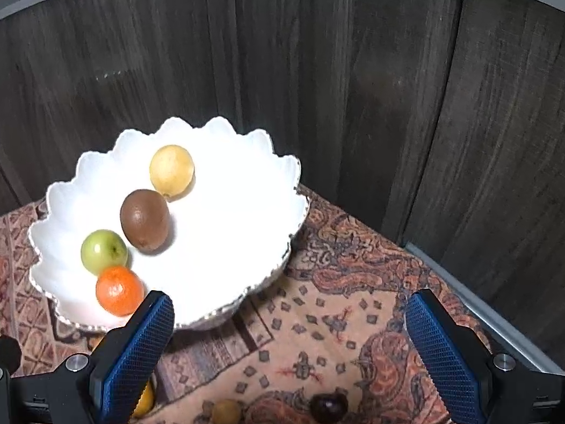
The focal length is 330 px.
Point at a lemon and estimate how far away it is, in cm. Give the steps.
Position in the image: (172, 167)
Edge pixels: (171, 144), (171, 196)
Size in the image = 196 - 144 = 52 px
Physical size: about 6.0 cm
Distance from the camera = focal length * physical size / size in the image = 330 * 6.0 / 52 = 38.1 cm
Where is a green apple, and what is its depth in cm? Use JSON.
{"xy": [103, 249], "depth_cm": 27.3}
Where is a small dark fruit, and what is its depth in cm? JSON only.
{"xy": [327, 409], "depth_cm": 20.2}
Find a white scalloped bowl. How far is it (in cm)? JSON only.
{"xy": [241, 213], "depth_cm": 35.7}
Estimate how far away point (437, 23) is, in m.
0.235
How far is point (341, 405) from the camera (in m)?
0.204
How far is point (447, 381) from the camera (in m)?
0.074
